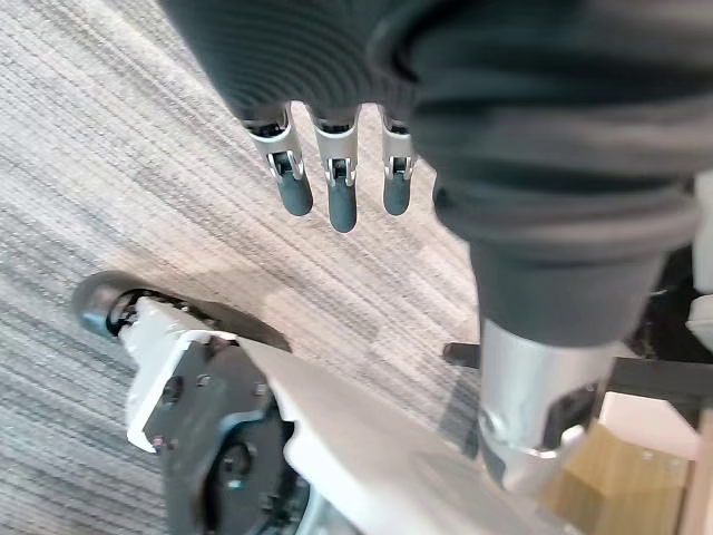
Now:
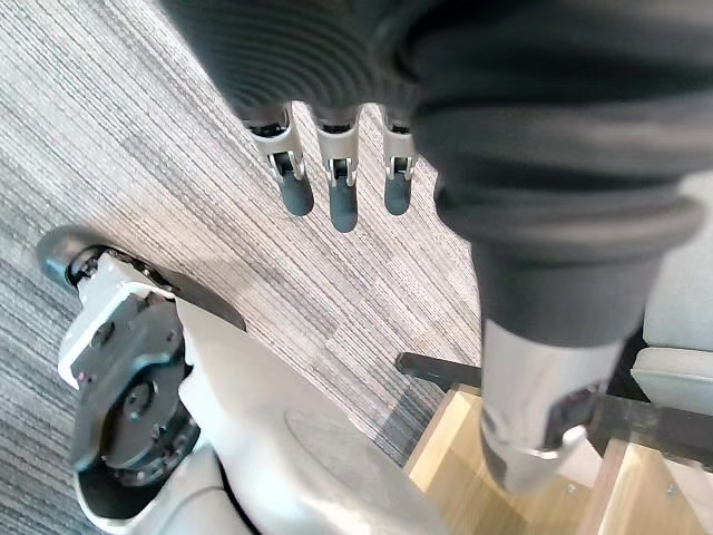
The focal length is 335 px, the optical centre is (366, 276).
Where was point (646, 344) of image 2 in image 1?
[699, 293]
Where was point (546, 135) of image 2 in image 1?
on the gripper
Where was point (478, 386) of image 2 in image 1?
hidden
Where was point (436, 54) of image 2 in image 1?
on the gripper
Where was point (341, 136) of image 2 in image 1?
on the gripper
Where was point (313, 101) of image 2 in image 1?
on the gripper
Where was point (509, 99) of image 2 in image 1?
on the gripper
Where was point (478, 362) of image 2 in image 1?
hidden
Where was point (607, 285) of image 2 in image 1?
on the gripper
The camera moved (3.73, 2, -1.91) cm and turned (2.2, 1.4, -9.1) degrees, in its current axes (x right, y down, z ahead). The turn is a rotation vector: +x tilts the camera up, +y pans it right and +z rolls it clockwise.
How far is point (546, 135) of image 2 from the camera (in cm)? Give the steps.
In image 1: it moves with the camera, so can't triangulate
Estimated depth ≈ 4.0 cm
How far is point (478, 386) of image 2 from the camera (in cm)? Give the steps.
In image 1: hidden, so can't triangulate
Estimated depth ≈ 36.3 cm
